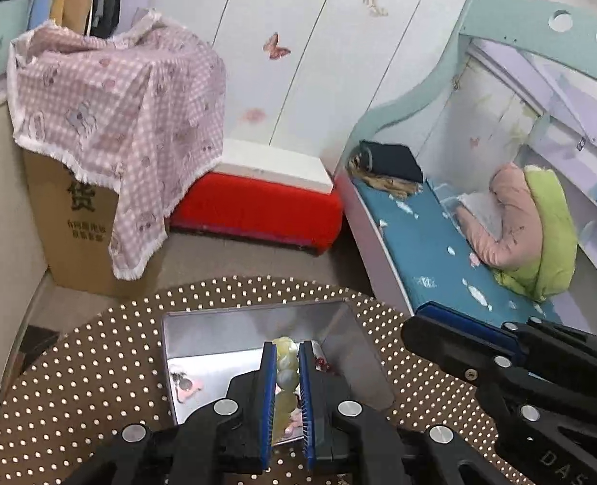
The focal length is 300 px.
How far away does the spot at pixel 379,327 sit from the point where this was shot? -> 31.6 cm
The spot at pixel 367,108 or the spot at pixel 491,392: which one is farther away from the camera? -> the spot at pixel 367,108
Please report the distance between the lens and the spot at pixel 391,280. -> 97.0 cm
